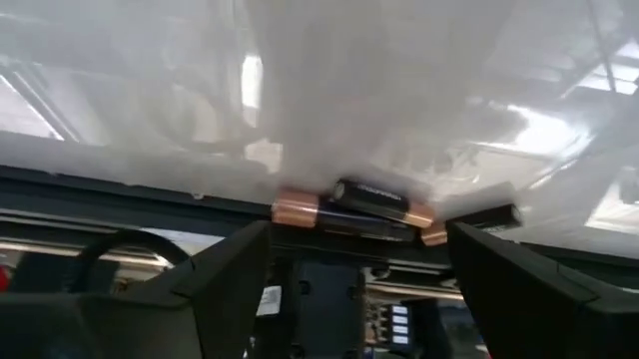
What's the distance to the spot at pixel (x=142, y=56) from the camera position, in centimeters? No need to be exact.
Approximately 8cm

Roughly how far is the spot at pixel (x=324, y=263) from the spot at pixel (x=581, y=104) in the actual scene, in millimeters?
Approximately 108mm

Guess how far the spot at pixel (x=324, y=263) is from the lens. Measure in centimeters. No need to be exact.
Approximately 15cm

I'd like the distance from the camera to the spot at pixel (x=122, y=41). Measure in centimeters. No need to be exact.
Approximately 8cm

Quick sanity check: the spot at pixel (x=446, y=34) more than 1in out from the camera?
Yes

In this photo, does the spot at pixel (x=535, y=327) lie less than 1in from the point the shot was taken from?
No

